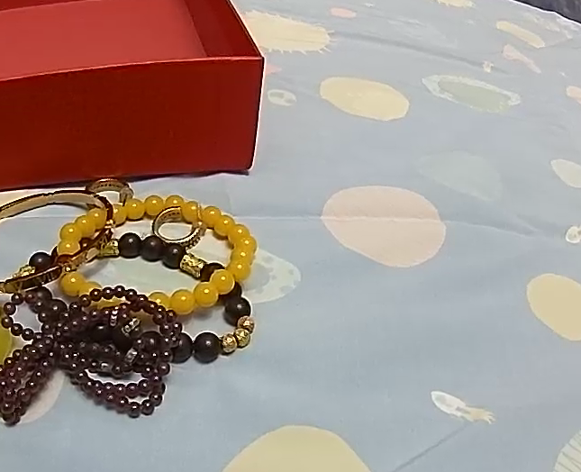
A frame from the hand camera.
closest between the point at x=253, y=24 and the point at x=59, y=191 ... The point at x=59, y=191.
the point at x=457, y=38 distance to camera ... 41 centimeters.
the point at x=138, y=22 camera depth ... 34 centimeters.
camera-to-point at x=423, y=449 distance ... 15 centimeters.
